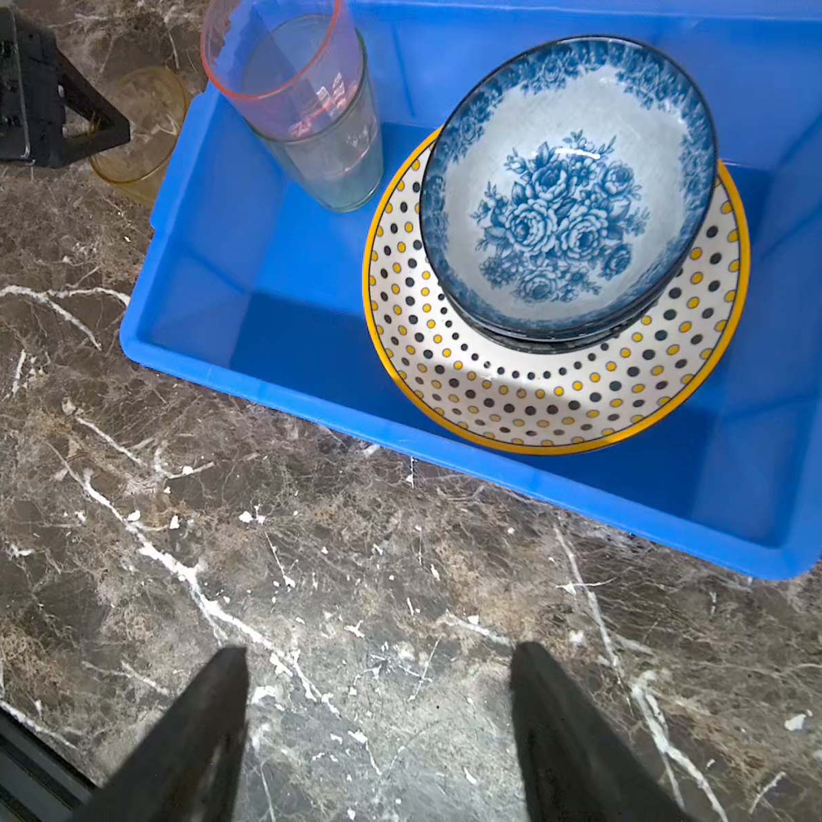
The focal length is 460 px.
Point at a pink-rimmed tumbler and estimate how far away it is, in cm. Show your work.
Location: (292, 94)
Edge pixels: (238, 113), (373, 89)
Apparent size = √((373 − 238)² + (113 − 89)²) = 137 px
Actual size ≈ 8.0 cm
Depth = focal length × actual size / apparent size = 460 × 8.0 / 137 = 26.9 cm
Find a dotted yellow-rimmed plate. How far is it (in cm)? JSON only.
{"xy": [542, 399], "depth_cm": 27.1}
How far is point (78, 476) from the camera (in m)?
0.40
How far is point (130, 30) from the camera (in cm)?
46.3
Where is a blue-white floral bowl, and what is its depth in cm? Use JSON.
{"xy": [570, 193], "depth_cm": 23.5}
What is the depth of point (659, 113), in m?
0.19
